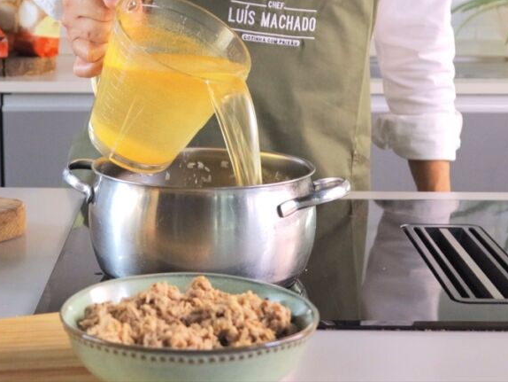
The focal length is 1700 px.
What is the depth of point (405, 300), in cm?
169.0
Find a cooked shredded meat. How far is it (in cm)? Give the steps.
Pixel: (188, 317)
Endpoints: (78, 323), (289, 317)
Apparent span = √((289 − 78)² + (323 − 317)²) = 211 px
True span ≈ 17.6 cm
Distance from the camera = focal length × true span / apparent span = 1700 × 17.6 / 211 = 141.8 cm
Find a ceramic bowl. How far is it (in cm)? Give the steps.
Pixel: (188, 359)
Endpoints: (65, 331), (308, 338)
Apparent span = √((308 − 65)² + (338 − 331)²) = 243 px
True span ≈ 19.5 cm
Distance from the camera = focal length × true span / apparent span = 1700 × 19.5 / 243 = 136.4 cm
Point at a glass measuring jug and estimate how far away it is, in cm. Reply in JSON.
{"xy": [173, 87], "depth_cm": 167.3}
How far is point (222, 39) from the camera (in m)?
1.763
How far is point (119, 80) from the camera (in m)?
1.687
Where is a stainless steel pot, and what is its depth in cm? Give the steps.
Pixel: (204, 216)
Endpoints: (90, 214), (343, 195)
Apparent span = √((343 − 90)² + (214 − 195)²) = 254 px
True span ≈ 24.2 cm
Distance from the camera = focal length × true span / apparent span = 1700 × 24.2 / 254 = 162.0 cm
